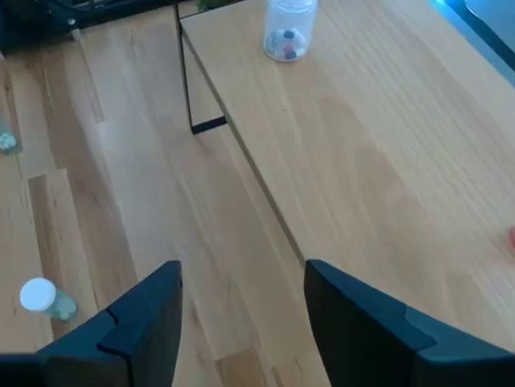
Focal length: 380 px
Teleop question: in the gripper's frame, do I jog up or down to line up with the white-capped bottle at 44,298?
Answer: Down.
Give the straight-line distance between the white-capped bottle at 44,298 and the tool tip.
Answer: Approx. 24.4 cm.
